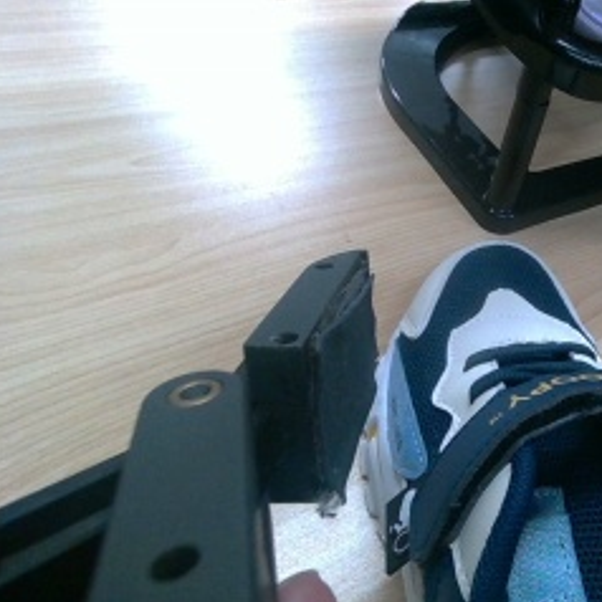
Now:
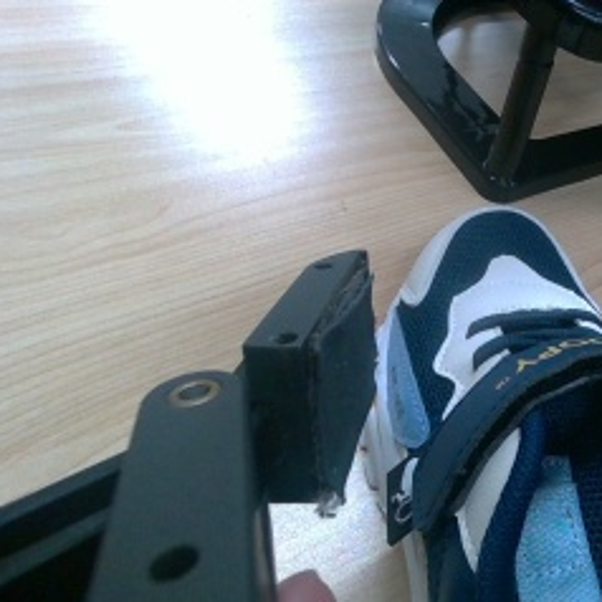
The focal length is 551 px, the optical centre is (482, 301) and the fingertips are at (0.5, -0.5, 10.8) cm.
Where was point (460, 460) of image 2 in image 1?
[455, 493]
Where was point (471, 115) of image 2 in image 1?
[471, 147]
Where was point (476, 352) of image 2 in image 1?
[473, 385]
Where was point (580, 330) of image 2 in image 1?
[573, 363]
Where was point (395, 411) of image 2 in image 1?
[395, 442]
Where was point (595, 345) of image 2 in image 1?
[585, 382]
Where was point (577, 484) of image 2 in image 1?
[571, 515]
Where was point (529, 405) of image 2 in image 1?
[521, 441]
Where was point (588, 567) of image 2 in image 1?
[580, 598]
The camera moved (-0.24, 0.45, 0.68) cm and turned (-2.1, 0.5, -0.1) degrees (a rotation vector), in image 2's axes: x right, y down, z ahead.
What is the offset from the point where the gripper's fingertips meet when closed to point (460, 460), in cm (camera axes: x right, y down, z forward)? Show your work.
In image 1: (455, 493)
Lens distortion: small
Without the rotation = (455, 493) rotated by (2.1, -0.5, 0.1) degrees = (450, 471)
Disparity in y = 471 - 460 = 11 px
Pixels from centre = 471 - 301 = 170 px
Depth = (focal length * move down - pixels from centre * move ahead) / disparity = (551 * 0.45 - 170 * 0.68) / 11 = (247.95 - 115.6) / 11 = 132.35 / 11 = 12.0 cm
Right of the camera = (x - centre x) * depth / focal length = (460 - 482) * 12.0 / 551 = -0.5 cm
Down from the camera = (y - centre y) * depth / focal length = (460 - 301) * 12.0 / 551 = 3.5 cm
Offset = (right, down, depth) - fingertips = (-0.5, 3.5, 12.0) - (0.5, -0.5, 10.8) = (-1.0, 4.0, 1.2) cm
Would the fingertips close on that exact spot? no
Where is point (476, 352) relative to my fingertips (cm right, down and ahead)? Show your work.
In image 1: (473, 385)
Lens distortion: small
Without the rotation = (473, 385) rotated by (2.1, -0.5, 0.1) degrees = (468, 364)
Disparity in y = 364 - 352 = 12 px
Pixels from centre = 364 - 301 = 63 px
Depth = (focal length * move down - pixels from centre * move ahead) / disparity = (551 * 0.45 - 63 * 0.68) / 12 = (247.95 - 42.84) / 12 = 205.11 / 12 = 17.1 cm
Right of the camera = (x - centre x) * depth / focal length = (476 - 482) * 17.1 / 551 = -0.2 cm
Down from the camera = (y - centre y) * depth / focal length = (352 - 301) * 17.1 / 551 = 1.6 cm
Offset = (right, down, depth) - fingertips = (-0.2, 1.6, 17.1) - (0.5, -0.5, 10.8) = (-0.7, 2.1, 6.3) cm
Would the fingertips close on that exact spot? no
